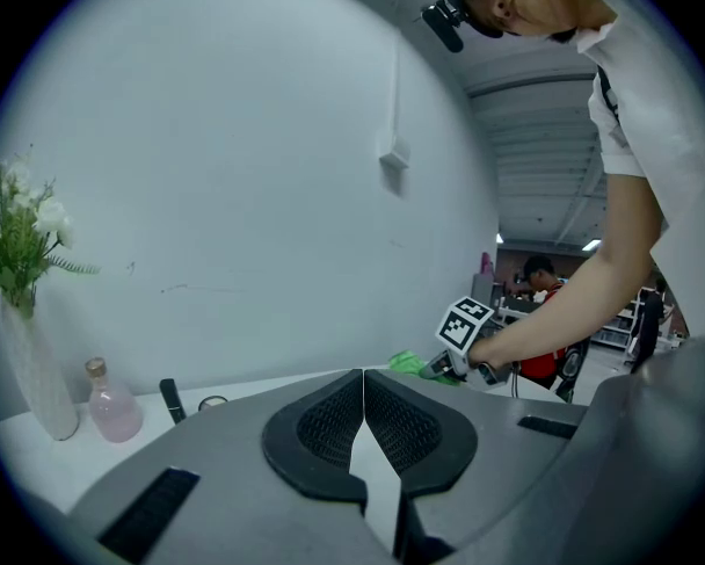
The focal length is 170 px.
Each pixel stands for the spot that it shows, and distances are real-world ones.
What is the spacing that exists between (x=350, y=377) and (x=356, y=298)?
345mm

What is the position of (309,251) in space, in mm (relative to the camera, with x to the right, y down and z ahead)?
(-87, -63, 344)

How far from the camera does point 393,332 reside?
559 millimetres

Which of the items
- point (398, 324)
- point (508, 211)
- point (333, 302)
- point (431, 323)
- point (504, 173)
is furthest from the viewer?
point (508, 211)

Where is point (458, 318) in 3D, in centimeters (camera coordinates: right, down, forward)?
(17.8, 6.0, 26.4)

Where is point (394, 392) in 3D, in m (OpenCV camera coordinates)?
(0.020, 0.054, 0.076)

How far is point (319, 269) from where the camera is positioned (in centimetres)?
36.4

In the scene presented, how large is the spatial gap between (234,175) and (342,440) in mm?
363

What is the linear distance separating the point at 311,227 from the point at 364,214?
0.15 m

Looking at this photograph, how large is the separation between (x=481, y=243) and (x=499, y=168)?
61.97 inches

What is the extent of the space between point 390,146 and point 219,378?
0.65 meters

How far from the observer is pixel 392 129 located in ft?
1.37

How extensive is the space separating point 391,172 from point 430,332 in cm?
67.1

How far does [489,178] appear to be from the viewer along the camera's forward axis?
3.970ft

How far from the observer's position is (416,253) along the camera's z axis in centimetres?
57.6

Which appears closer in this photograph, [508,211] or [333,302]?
[333,302]

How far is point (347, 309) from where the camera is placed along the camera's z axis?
1.396 ft

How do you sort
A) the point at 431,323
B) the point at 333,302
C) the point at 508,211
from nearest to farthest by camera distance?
the point at 333,302, the point at 431,323, the point at 508,211

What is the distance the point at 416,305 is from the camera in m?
0.63

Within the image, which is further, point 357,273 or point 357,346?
point 357,346

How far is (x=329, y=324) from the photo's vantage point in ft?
1.31

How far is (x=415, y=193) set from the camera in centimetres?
52.7

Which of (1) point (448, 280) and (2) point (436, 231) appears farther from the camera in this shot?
(1) point (448, 280)
